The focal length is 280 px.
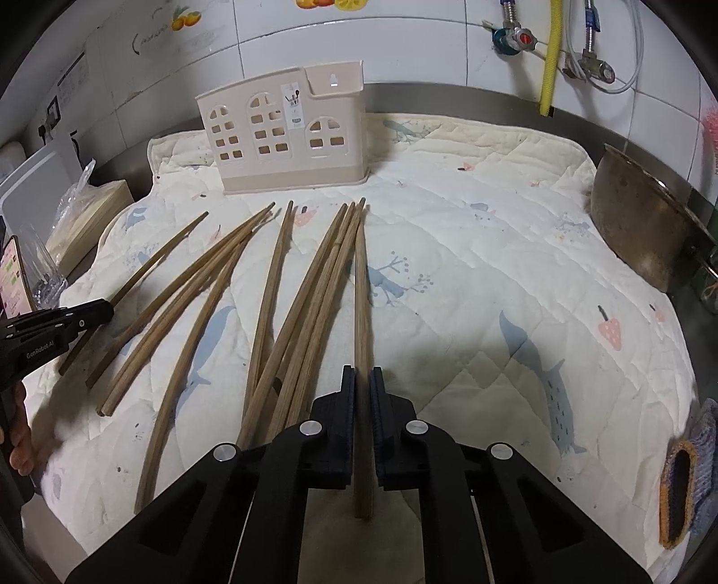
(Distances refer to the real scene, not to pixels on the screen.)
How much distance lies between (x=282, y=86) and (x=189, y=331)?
240 millimetres

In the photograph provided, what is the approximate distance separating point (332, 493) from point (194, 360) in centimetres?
11.3

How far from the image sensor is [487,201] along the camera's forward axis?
0.25 meters

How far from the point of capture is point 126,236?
282 mm

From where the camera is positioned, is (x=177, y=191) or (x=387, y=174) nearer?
(x=387, y=174)

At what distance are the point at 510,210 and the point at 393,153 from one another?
0.18 metres

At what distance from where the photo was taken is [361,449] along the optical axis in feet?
0.35

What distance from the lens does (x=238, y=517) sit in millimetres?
48

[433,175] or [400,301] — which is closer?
[400,301]

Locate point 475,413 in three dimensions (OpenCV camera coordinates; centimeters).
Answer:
(5.5, 5.1, 11.5)

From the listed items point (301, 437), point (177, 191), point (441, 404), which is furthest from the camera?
point (177, 191)

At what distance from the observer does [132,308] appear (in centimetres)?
18.5

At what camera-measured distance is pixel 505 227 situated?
8.59 inches

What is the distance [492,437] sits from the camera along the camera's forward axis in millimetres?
106

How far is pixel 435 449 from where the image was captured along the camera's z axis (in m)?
0.06

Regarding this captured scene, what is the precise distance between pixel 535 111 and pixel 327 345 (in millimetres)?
420

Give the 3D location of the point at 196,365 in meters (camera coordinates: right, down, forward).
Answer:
(-0.098, 0.037, 0.144)

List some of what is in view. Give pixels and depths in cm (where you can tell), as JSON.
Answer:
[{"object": "holder", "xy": [283, 135], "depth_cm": 24.6}, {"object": "metal bowl", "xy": [646, 229]}]
